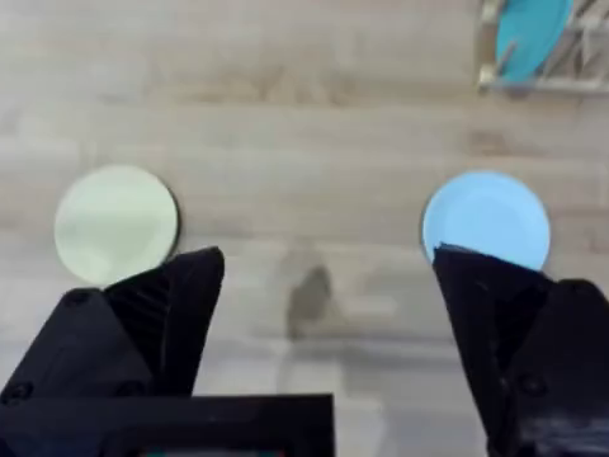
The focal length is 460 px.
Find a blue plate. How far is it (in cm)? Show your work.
Location: (485, 213)
Endpoints: (426, 213), (548, 223)
Size in the image = sqrt((548 - 426)^2 + (223 - 213)^2) = 122 px
Real size: about 11.1 cm
Distance = focal length * real size / size in the image = 460 * 11.1 / 122 = 41.9 cm
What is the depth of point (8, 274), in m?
0.433
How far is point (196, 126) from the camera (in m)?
0.455
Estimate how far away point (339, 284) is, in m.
0.426
